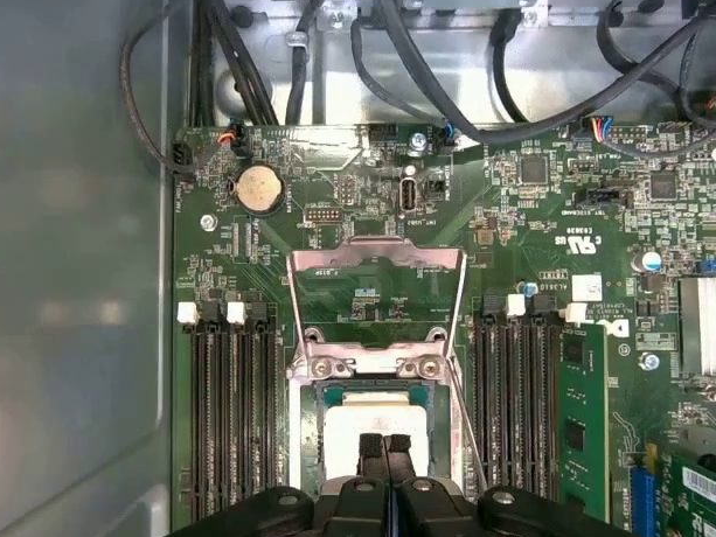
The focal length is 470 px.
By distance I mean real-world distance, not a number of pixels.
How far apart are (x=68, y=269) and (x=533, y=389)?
181 millimetres

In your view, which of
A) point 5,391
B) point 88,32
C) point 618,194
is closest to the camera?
point 5,391

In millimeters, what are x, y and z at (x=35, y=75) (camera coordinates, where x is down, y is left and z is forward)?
(-52, 87, 124)

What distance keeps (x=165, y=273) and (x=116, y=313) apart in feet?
0.13

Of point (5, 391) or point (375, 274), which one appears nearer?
point (5, 391)

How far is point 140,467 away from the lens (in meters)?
0.18

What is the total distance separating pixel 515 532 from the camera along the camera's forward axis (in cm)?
9.6

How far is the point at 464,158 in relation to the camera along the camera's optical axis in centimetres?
20.8

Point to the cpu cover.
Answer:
[377,253]

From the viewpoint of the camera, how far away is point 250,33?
0.23m

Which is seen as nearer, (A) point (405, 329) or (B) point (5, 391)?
(B) point (5, 391)

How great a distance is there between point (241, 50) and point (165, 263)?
0.11 m

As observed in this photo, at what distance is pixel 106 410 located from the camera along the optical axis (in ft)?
0.52

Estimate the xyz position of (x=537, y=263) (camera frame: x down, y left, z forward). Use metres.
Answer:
(-0.002, -0.080, 0.205)

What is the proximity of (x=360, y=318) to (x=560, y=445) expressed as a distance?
10.0cm

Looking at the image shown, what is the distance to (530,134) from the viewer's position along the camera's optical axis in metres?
0.20

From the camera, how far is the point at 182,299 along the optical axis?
0.21 metres

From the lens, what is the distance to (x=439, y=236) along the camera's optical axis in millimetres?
206
